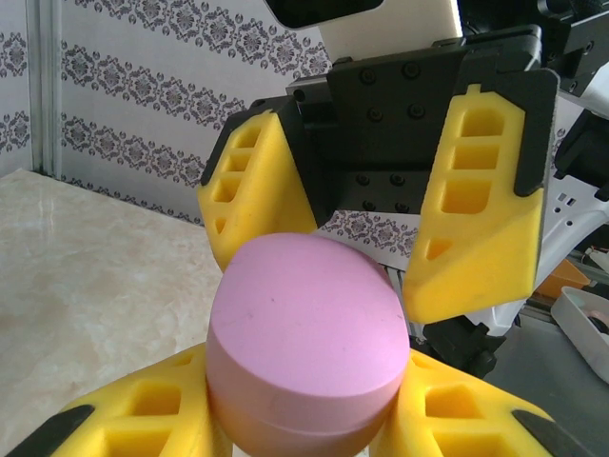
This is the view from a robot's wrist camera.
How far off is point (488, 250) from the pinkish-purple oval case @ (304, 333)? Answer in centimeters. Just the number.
4.9
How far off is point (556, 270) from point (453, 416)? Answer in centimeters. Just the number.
102.0
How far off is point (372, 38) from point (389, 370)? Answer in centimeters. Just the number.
12.5
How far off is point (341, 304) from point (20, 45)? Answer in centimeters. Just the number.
81.0
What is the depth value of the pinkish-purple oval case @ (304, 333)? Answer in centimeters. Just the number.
6.5
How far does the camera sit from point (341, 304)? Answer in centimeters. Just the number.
7.3
